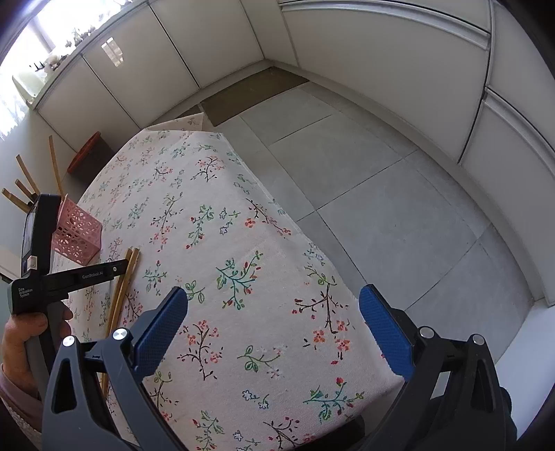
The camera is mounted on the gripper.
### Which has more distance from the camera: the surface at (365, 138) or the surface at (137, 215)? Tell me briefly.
The surface at (365, 138) is farther.

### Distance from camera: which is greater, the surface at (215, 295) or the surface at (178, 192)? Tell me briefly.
I think the surface at (178, 192).

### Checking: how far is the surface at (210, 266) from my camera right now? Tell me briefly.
Estimated at 8 in.

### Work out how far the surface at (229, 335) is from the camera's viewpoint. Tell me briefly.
The depth is 6 in.

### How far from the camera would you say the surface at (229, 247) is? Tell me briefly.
Maybe 8 in.

